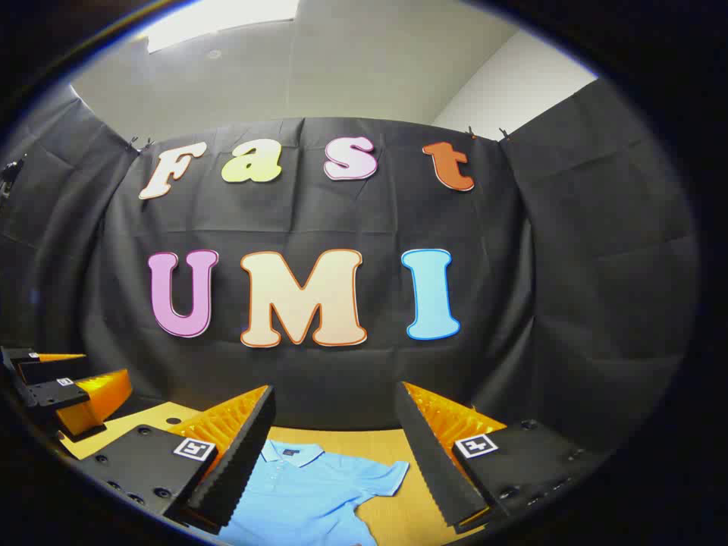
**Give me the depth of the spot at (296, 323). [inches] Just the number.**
24.2

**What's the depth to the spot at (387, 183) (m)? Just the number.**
0.845

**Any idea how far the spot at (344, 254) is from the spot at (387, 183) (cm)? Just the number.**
37.4

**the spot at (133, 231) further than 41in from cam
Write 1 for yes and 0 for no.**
0

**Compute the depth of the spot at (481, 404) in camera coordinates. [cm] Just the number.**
66.9

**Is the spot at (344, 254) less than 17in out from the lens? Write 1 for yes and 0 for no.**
0

